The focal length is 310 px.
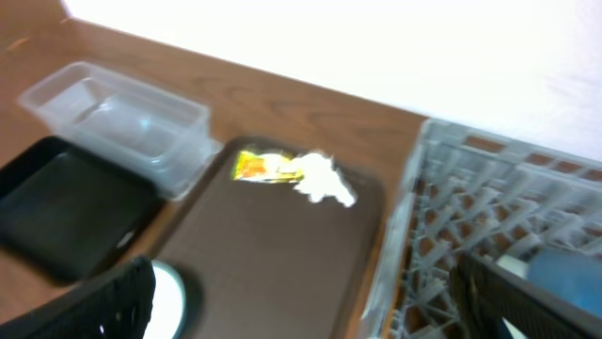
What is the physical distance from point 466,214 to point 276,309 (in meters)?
0.331

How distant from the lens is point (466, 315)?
8.9cm

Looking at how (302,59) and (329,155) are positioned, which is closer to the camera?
(329,155)

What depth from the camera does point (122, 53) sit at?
79.1cm

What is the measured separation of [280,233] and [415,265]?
8.03 inches

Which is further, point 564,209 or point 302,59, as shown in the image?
point 302,59

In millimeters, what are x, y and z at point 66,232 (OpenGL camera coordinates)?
(-368, -101, -479)

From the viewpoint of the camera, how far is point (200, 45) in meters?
0.762

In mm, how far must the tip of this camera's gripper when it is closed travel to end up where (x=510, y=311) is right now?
55

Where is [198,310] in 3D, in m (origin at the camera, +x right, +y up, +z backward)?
(-0.135, -0.192, -0.410)

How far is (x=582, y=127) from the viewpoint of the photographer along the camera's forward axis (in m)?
0.522

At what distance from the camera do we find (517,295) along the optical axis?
0.224ft

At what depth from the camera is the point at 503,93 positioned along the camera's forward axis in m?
0.536

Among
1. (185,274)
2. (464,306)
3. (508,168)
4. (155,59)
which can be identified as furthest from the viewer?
(155,59)

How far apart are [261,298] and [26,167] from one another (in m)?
0.483

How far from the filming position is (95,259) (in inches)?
17.79

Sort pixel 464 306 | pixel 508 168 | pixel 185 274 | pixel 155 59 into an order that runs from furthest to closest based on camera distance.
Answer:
1. pixel 155 59
2. pixel 508 168
3. pixel 185 274
4. pixel 464 306

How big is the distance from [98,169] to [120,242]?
18.3cm

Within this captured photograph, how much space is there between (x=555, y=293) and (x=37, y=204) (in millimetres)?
734

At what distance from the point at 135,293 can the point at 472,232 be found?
1.639 ft

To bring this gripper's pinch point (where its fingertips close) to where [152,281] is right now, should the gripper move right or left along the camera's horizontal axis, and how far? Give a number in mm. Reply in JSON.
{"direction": "left", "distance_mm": 46}

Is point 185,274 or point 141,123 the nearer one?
point 185,274

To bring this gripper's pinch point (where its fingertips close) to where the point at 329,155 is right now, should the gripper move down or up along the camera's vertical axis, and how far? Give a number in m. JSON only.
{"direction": "up", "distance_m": 0.058}

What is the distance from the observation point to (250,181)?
0.538 meters

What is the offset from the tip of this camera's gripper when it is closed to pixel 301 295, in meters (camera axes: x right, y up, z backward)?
(0.005, -0.141, -0.328)

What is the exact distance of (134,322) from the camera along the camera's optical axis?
0.085 metres

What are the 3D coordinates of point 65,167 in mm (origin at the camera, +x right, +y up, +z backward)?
(-430, 2, -558)
